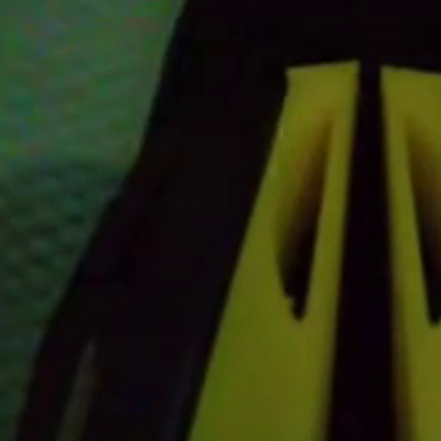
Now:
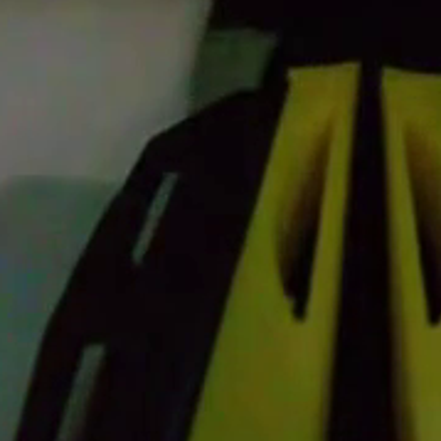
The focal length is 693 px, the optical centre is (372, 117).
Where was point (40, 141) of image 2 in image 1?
out of view
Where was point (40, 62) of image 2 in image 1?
out of view
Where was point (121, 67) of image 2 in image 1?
out of view
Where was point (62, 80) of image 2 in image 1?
out of view
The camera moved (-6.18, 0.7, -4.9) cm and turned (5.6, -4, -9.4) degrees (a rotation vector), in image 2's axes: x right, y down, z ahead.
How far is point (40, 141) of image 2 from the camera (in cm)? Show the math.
Same point in image 1: out of view, so can't triangulate
Depth: about 21.5 cm
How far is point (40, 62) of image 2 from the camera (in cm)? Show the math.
Same point in image 1: out of view, so can't triangulate
Depth: about 22.1 cm
